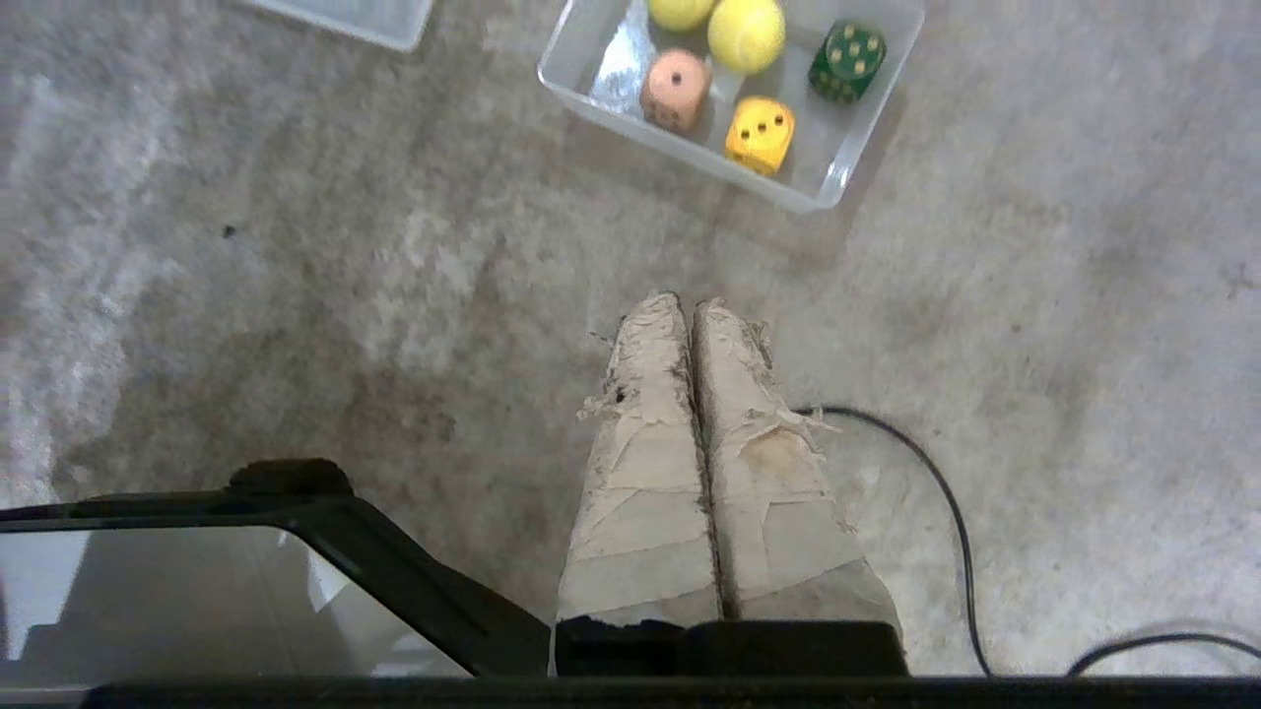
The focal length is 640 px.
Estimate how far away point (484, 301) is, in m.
0.590
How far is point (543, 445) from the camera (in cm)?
58.6
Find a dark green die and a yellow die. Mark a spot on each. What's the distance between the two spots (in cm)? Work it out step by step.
Dark green die: at (847, 60), depth ≈ 51.9 cm
Yellow die: at (760, 136), depth ≈ 52.2 cm
Difference across the image ≈ 9.6 cm
Depth difference = 52.2 - 51.9 = 0.3 cm
Distance = sqrt(difference across the image^2 + depth difference^2) = sqrt(9.6^2 + 0.3^2) = 9.6 cm
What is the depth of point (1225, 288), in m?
0.557
